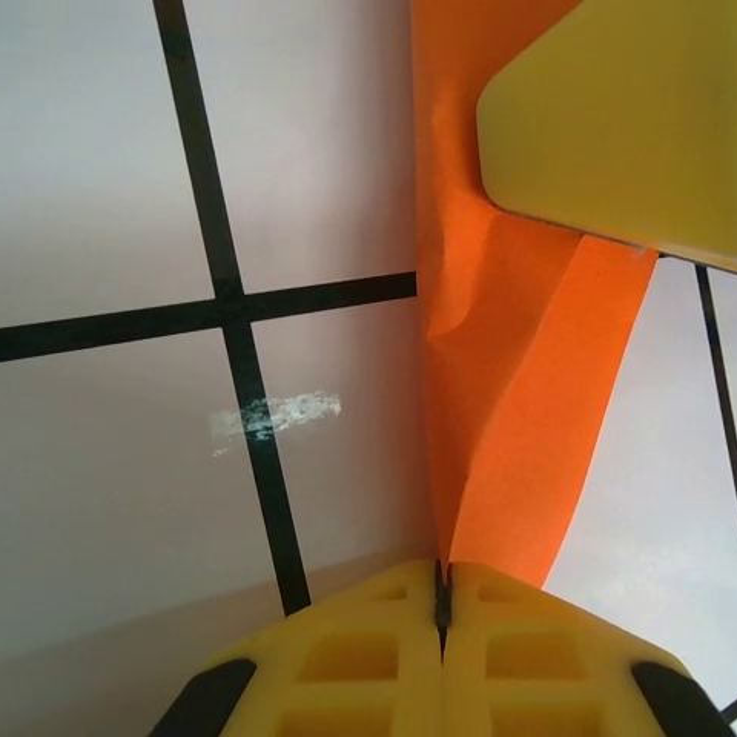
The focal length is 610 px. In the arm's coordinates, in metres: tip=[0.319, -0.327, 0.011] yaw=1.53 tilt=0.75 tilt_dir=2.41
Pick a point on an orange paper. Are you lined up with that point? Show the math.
Orange paper: at (532, 303)
Spot straight below the gripper: (432, 588)
Offset right in the picture ≈ 0.009 m
Offset up in the picture ≈ 0.044 m
Picture right, in the arm's axes = (cos(yaw), sin(yaw)) = (cos(1.53), sin(1.53)) = (0.041, 0.999)
Picture up, in the arm's axes = (-sin(yaw), cos(yaw)) = (-0.999, 0.041)
Move = offset right × picture right + offset up × picture up = 0.009 × (0.041, 0.999) + 0.044 × (-0.999, 0.041) = (-0.044, 0.011) m
Target = tip + move = (0.319, -0.327) + (-0.044, 0.011) = (0.275, -0.316) m
Distance to move = √((-0.044)² + 0.011²) = 0.045 m
Lined up (within 0.02 m)? 0.045 ≥ 0.02, so no
